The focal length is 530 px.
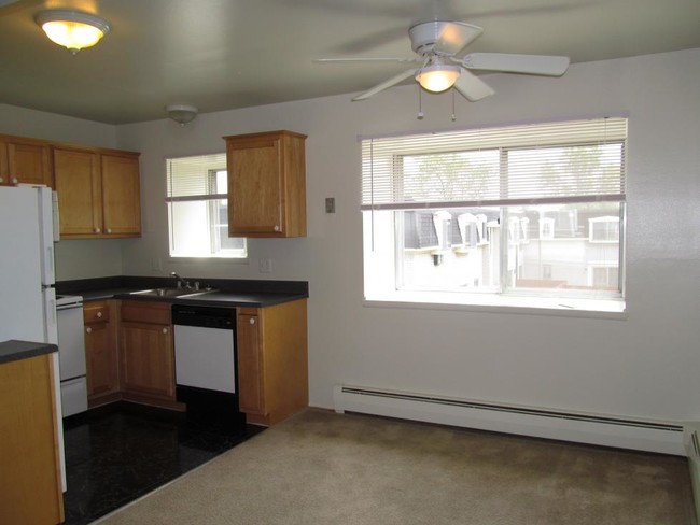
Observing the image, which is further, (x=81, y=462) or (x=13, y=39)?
(x=81, y=462)

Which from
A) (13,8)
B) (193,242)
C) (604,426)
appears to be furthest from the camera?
(193,242)

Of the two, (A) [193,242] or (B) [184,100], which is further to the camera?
(A) [193,242]

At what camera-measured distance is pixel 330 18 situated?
8.59ft

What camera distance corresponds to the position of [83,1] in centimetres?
239

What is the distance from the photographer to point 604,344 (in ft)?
11.1

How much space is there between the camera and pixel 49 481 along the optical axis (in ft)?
8.11

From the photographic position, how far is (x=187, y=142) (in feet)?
15.9

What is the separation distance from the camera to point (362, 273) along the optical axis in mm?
4113

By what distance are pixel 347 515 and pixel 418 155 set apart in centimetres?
251

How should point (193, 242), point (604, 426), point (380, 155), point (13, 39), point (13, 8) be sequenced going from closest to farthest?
point (13, 8) → point (13, 39) → point (604, 426) → point (380, 155) → point (193, 242)

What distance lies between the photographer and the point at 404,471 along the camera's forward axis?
10.3 ft

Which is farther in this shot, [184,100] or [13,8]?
[184,100]

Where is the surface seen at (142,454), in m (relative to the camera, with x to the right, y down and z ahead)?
(-1.35, 1.25, 3.45)

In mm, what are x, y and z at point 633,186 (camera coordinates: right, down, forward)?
(1755, -470, 3281)

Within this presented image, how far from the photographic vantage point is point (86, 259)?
16.4 feet

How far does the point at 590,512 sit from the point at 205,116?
13.6 feet

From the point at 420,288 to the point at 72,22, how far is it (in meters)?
2.88

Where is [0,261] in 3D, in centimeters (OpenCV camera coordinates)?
(-174, 0, 263)

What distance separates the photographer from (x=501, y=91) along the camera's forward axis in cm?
360

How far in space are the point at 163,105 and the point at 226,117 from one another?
53cm

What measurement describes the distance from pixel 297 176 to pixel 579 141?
2.05 meters

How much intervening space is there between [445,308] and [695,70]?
6.92ft
